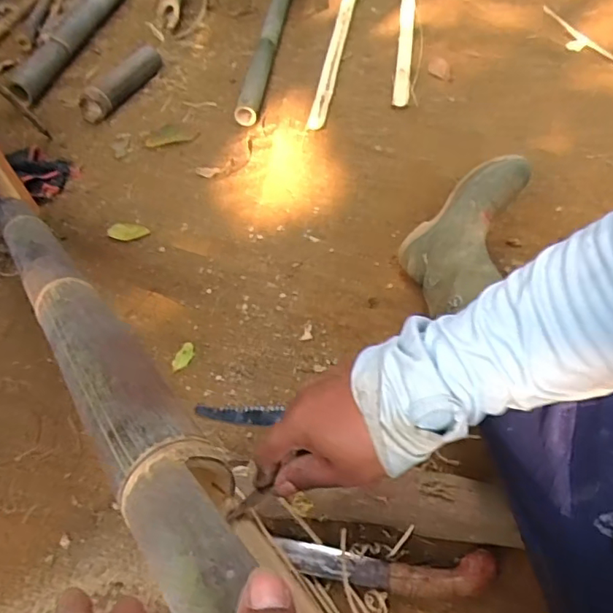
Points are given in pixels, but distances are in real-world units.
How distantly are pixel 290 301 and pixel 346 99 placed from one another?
0.77 metres

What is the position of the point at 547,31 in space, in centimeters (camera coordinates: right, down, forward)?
(76.7, -87.4, 171.2)

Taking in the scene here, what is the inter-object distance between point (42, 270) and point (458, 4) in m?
1.85

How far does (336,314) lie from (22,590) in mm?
613

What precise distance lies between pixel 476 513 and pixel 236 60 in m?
1.57

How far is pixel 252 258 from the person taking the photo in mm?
1087

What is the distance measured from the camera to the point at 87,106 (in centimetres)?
156.8

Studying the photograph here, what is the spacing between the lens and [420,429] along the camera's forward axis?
1.088 ft

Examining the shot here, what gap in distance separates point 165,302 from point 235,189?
0.37 m

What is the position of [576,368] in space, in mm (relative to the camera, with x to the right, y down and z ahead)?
(151, 35, 301)

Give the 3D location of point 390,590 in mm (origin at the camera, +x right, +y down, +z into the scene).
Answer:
(100, 339, 644)

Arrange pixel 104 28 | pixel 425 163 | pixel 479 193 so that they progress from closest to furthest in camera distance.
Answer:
pixel 479 193
pixel 425 163
pixel 104 28

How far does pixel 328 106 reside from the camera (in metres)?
1.46

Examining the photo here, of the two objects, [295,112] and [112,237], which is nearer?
[112,237]

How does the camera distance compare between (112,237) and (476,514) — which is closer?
(476,514)

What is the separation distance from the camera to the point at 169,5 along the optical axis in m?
1.91

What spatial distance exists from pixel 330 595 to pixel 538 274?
52.3 centimetres

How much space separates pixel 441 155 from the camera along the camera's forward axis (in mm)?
1288

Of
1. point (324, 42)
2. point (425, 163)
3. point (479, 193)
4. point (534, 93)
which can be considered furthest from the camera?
point (324, 42)

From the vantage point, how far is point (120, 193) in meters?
1.30

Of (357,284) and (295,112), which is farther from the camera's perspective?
(295,112)

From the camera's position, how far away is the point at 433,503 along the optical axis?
659 mm

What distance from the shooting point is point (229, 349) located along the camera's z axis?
0.92m
